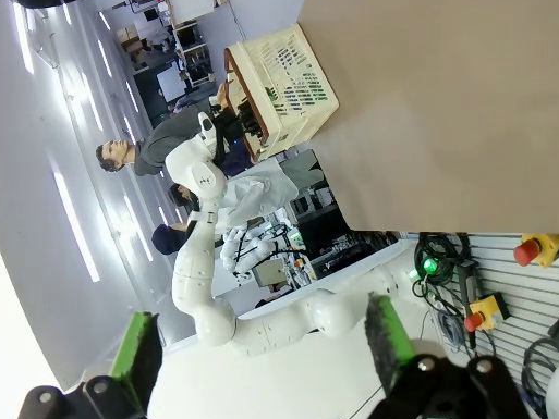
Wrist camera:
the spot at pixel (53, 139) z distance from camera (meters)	3.287
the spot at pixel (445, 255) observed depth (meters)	0.979
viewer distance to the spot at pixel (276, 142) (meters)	1.049
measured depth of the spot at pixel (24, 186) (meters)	2.463
